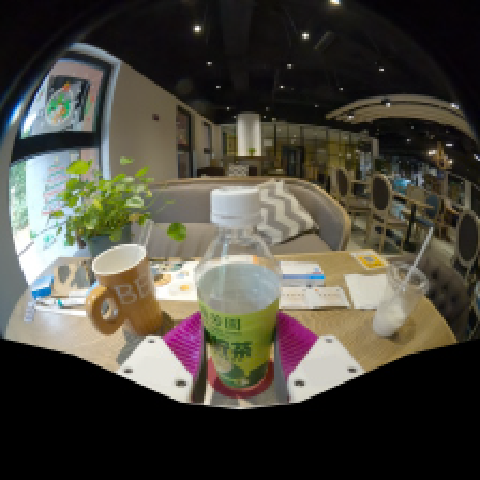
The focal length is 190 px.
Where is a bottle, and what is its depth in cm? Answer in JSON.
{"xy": [236, 279], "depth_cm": 9.1}
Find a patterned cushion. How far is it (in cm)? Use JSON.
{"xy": [283, 219], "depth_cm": 108.9}
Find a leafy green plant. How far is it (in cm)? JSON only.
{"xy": [99, 206], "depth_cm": 29.1}
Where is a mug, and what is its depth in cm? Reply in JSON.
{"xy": [123, 273], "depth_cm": 18.9}
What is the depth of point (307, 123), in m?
4.724
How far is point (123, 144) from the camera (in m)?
1.492
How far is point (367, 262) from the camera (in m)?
0.430
